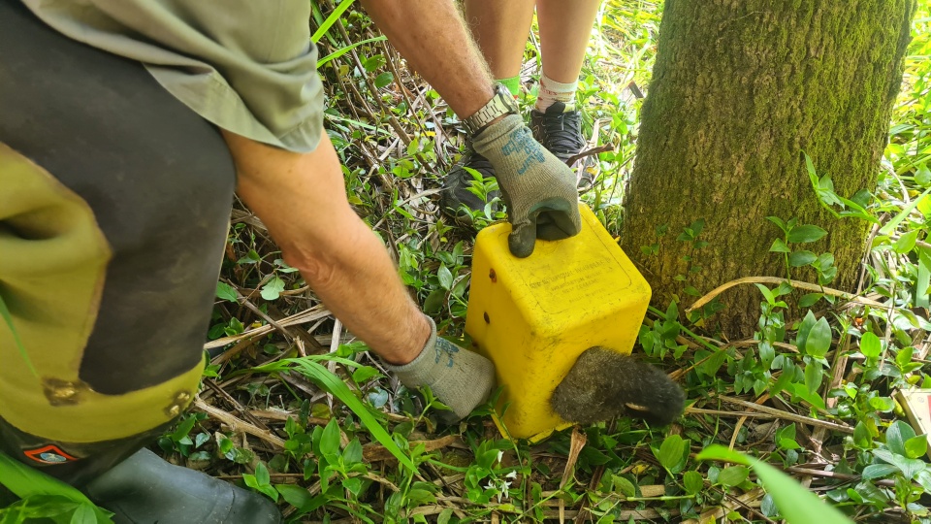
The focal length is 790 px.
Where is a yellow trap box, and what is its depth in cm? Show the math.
Location: (549, 314)
Opposite edges: (497, 423), (597, 219)
Apparent size = √((597 - 497)² + (423 - 219)²) = 227 px
True size ≈ 26.0 cm
Distance = focal length · true size / apparent size = 790 · 26.0 / 227 = 90.5 cm
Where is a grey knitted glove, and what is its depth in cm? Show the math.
Location: (529, 184)
Opposite edges: (498, 120), (557, 239)
Apparent size = √((557 - 498)² + (239 - 120)²) = 133 px
True size ≈ 16.2 cm
Distance = focal length · true size / apparent size = 790 · 16.2 / 133 = 96.2 cm
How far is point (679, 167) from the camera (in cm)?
97.8
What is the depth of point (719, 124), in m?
0.93
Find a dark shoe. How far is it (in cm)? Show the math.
Location: (563, 138)
Opposite edges: (546, 109), (593, 183)
Apparent size = √((593 - 546)² + (183 - 109)²) = 88 px
True size ≈ 15.7 cm
Distance = focal length · true size / apparent size = 790 · 15.7 / 88 = 140.9 cm
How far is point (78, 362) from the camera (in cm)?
64.3
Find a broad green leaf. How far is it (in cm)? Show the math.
Location: (339, 394)
Opposite edges: (285, 359), (415, 466)
Apparent size = √((415 - 285)² + (466 - 359)²) = 168 px
True size ≈ 17.9 cm
Distance = focal length · true size / apparent size = 790 · 17.9 / 168 = 84.2 cm
